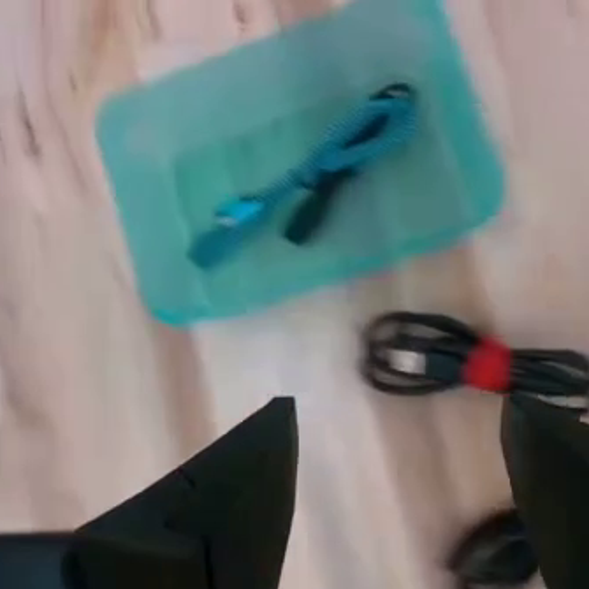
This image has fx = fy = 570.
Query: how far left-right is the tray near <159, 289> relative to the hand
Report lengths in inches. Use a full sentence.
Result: In the left-right direction, the tray near <159, 289> is displaced from the claw by 5 in to the left.
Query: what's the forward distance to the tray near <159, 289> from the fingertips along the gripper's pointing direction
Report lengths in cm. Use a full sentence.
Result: Looking down the gripper's axis, the fingertips are behind the tray near <159, 289> by 24 cm.
